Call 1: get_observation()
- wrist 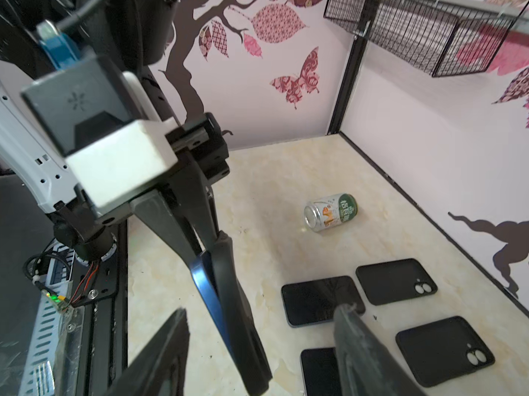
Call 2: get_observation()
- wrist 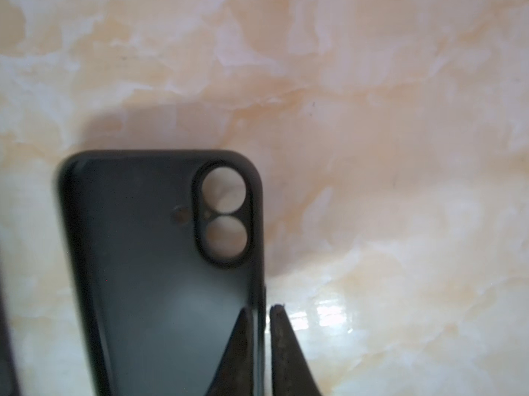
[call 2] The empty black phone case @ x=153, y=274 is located 4.7 centimeters from the end effector's fingertips.
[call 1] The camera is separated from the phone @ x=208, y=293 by 12.5 centimeters.
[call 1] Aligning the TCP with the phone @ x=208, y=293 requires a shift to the left.
